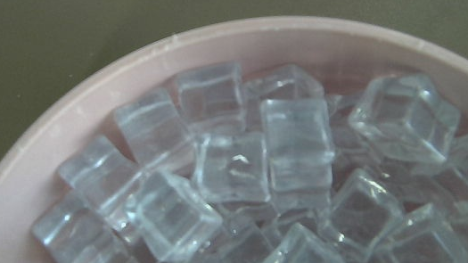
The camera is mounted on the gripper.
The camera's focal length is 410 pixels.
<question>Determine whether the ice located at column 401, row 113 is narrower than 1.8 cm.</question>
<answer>no</answer>
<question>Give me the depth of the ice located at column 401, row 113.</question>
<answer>about 12.5 cm</answer>
